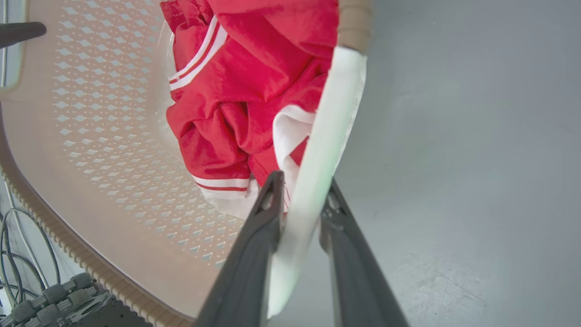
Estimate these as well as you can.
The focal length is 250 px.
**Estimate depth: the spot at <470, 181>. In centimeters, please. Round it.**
22 centimeters.

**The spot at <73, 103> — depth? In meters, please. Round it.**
0.27 meters.

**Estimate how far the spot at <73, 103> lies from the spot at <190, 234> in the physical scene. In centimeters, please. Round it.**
20 centimeters.

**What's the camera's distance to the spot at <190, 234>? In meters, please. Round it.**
0.22 meters.

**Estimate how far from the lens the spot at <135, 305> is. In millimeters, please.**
150 millimeters.

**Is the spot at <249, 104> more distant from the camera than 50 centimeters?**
No.

